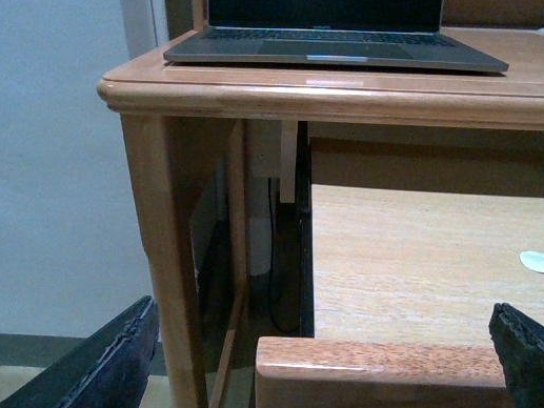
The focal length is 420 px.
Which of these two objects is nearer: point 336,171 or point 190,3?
point 336,171

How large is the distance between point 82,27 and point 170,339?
0.437 m

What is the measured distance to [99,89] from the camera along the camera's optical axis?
0.327 metres

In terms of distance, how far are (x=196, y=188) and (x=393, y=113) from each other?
0.226 metres

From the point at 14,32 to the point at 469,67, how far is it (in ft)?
1.929

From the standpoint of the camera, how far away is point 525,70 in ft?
1.254

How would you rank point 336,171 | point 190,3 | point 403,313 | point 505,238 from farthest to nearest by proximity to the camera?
point 190,3, point 336,171, point 505,238, point 403,313

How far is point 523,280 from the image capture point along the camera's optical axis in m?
0.251

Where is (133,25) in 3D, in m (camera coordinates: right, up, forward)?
(-0.195, 0.250, 0.608)

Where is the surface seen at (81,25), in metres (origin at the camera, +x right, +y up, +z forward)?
(-0.260, 0.243, 0.593)

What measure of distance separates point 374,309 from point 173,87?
0.217 m

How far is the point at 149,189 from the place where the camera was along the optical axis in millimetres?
380

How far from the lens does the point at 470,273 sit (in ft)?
0.840

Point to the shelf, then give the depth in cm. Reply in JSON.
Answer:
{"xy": [424, 255], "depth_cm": 27.4}

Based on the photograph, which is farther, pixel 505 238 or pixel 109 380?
pixel 505 238

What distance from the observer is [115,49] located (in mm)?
608

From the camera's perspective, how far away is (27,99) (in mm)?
644

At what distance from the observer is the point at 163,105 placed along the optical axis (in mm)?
326
